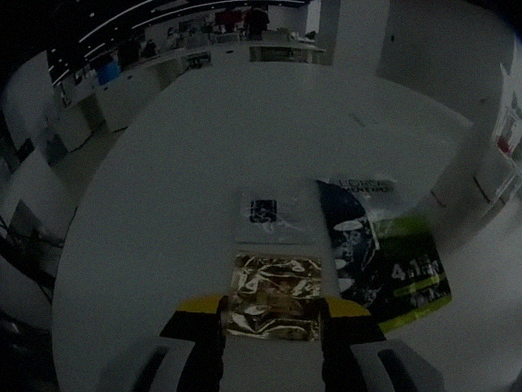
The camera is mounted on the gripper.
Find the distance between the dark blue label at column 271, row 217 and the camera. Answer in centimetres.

16.4

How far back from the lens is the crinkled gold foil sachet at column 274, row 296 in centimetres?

11.7

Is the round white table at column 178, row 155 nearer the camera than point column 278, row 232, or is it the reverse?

point column 278, row 232

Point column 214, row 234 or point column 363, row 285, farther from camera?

point column 214, row 234

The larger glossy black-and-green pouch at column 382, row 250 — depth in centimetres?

13.3

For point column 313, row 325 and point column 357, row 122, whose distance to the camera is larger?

point column 357, row 122

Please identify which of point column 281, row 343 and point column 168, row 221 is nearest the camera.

point column 281, row 343

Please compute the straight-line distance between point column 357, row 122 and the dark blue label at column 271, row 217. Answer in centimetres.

25.1

